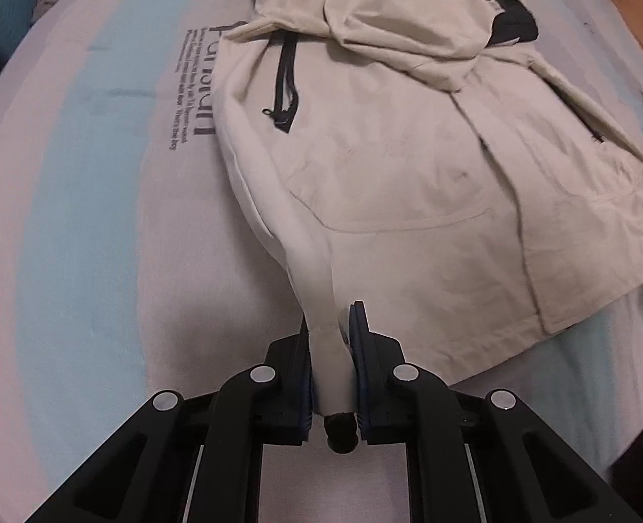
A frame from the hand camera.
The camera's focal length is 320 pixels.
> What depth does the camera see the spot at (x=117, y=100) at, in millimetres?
Along the camera's viewing axis, the spot at (x=117, y=100) is 247 mm out.
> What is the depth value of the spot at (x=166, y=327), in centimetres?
Measured from the camera, the spot at (x=166, y=327) is 19.5 cm away.
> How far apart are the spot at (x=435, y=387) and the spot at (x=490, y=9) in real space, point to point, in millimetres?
The estimated distance from the spot at (x=490, y=9) to the spot at (x=435, y=387) is 490 mm.
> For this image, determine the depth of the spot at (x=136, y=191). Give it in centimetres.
Looking through the camera, the spot at (x=136, y=191) is about 22.1 cm away.
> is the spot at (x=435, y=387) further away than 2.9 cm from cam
yes
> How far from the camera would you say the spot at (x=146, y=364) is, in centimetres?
The camera sees the spot at (x=146, y=364) at a depth of 18.6 cm.
